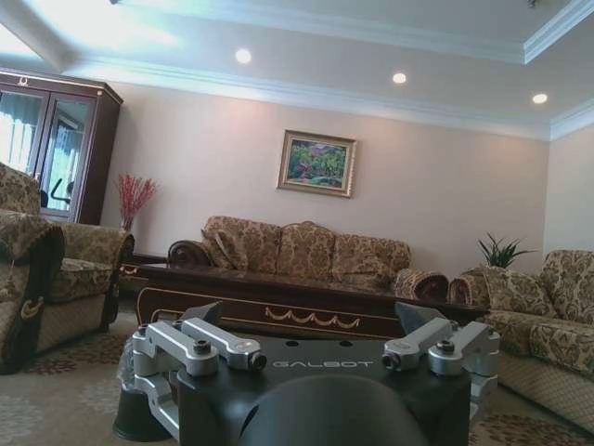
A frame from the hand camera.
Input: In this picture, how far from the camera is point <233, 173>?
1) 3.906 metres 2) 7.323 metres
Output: 1
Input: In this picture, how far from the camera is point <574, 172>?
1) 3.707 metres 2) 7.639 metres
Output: 1
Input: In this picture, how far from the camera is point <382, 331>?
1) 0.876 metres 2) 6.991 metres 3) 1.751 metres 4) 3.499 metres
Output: 3
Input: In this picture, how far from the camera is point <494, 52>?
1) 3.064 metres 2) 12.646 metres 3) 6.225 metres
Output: 1
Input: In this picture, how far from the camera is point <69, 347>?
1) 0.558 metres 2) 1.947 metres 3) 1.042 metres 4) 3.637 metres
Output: 2
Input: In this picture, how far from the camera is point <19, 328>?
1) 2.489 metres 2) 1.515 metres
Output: 2
